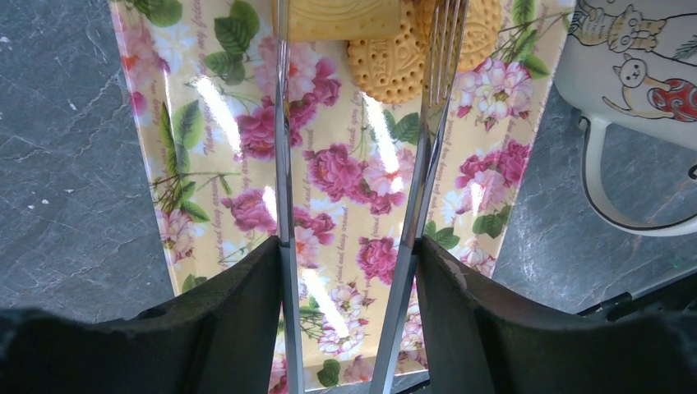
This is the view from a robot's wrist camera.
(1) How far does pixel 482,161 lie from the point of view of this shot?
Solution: approx. 23 centimeters
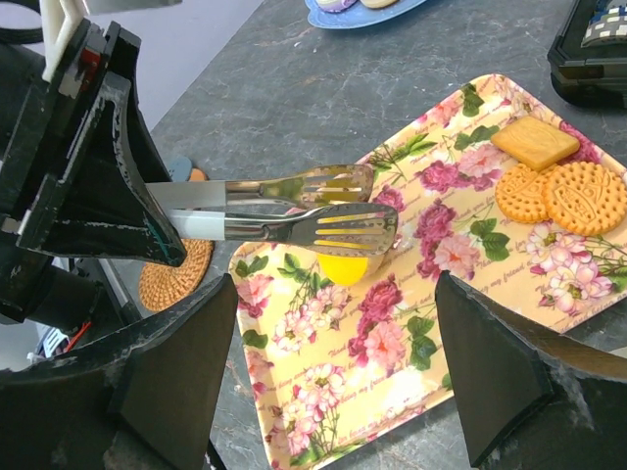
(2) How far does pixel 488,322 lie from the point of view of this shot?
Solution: approx. 10 centimeters
